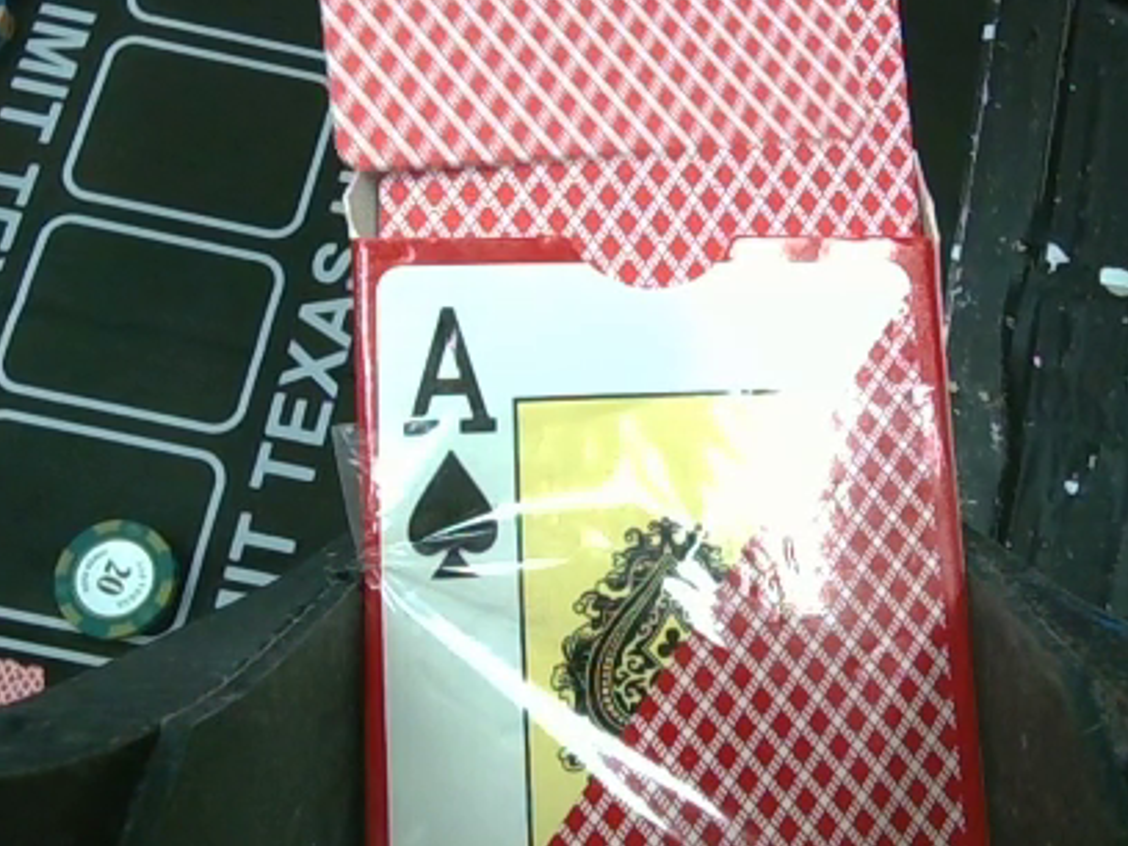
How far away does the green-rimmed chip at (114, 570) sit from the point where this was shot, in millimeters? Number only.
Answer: 371
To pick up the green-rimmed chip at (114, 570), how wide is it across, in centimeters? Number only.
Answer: 4.0
